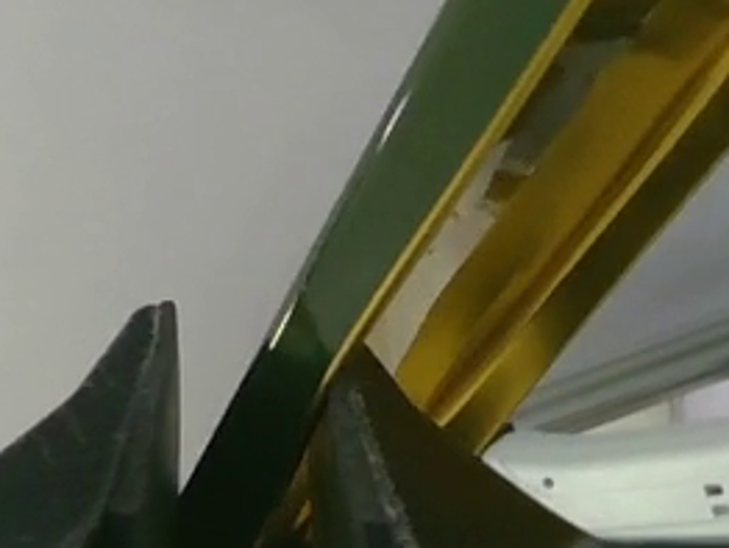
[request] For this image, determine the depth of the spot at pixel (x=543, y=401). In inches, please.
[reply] 34 in
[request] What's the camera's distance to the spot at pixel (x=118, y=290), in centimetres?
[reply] 71 cm
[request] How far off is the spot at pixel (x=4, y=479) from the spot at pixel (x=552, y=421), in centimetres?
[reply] 79 cm
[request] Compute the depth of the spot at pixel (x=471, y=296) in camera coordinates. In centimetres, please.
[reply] 16 cm
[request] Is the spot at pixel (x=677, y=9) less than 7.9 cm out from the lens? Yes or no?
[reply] no
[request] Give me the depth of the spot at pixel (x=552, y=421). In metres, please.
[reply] 0.85 m
